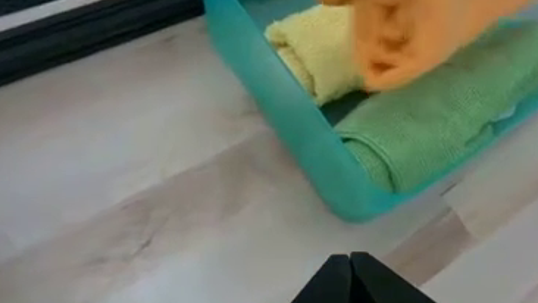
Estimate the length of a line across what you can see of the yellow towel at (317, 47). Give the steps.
True span ≈ 5.5 cm
Edge pixels: (303, 12), (338, 98)
Span in the image = √((338 - 303)² + (98 - 12)²) = 93 px
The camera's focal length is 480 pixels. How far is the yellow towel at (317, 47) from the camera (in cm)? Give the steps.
Distance = focal length · true span / span in the image = 480 · 5.5 / 93 = 28.4 cm
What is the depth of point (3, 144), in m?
0.254
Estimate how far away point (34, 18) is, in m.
0.275
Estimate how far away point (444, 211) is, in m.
0.306
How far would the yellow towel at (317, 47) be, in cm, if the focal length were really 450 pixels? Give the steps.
Distance = focal length · true span / span in the image = 450 · 5.5 / 93 = 26.6 cm
